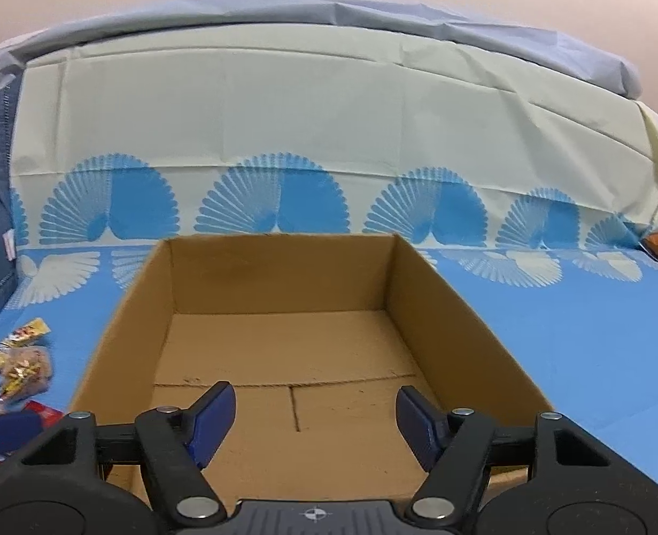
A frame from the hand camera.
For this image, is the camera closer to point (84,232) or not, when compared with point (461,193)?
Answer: yes
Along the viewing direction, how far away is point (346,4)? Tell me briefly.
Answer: I'd estimate 65.8 cm.
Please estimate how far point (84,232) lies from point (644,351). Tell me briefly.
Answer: Estimated: 96.5 cm.
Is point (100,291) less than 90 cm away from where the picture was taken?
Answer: yes
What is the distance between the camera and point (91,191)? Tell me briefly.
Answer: Roughly 61.0 cm.
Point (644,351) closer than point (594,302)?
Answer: yes
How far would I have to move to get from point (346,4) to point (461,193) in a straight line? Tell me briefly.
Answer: 44.3 cm or so.
